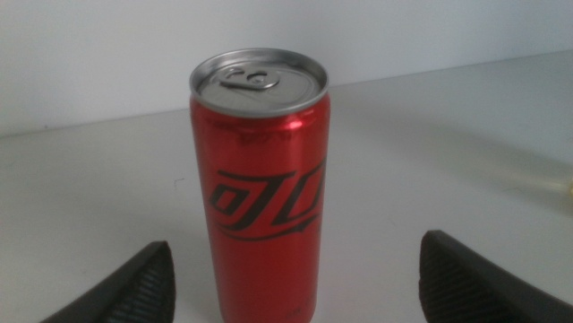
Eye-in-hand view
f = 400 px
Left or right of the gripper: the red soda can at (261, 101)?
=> My answer: left.
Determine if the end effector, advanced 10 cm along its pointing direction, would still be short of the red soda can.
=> No
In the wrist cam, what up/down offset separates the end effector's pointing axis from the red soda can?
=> 4 cm up.
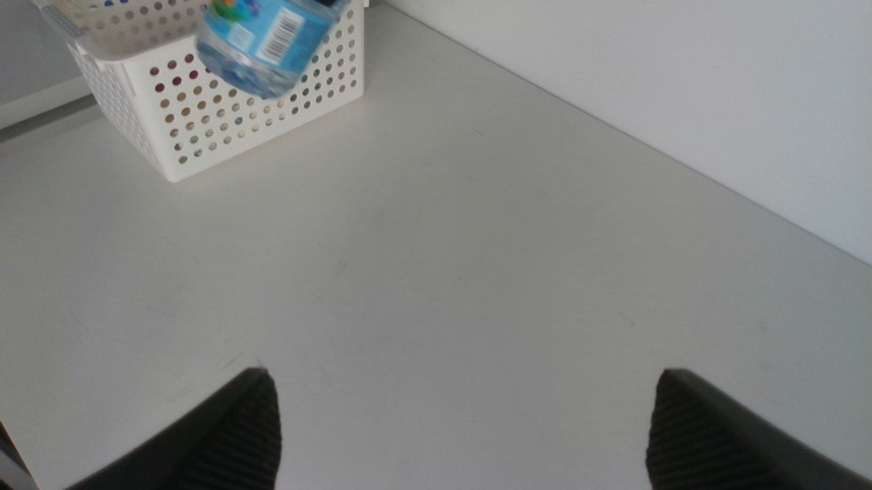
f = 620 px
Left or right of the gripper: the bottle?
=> My answer: left.
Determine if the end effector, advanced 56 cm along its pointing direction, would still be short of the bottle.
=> No
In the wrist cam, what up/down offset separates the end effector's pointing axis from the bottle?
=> 6 cm up.
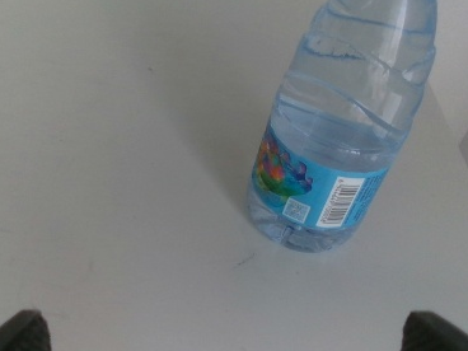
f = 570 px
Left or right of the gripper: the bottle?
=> My answer: right.
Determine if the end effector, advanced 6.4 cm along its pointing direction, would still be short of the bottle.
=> Yes
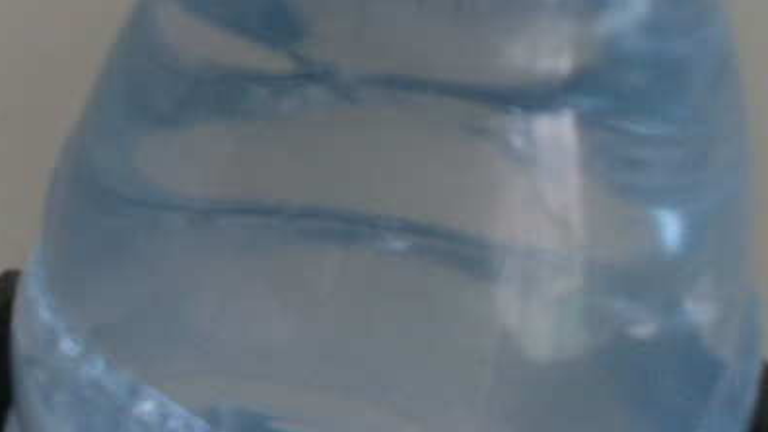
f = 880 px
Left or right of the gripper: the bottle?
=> My answer: right.
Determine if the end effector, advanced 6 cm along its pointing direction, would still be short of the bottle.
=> Yes
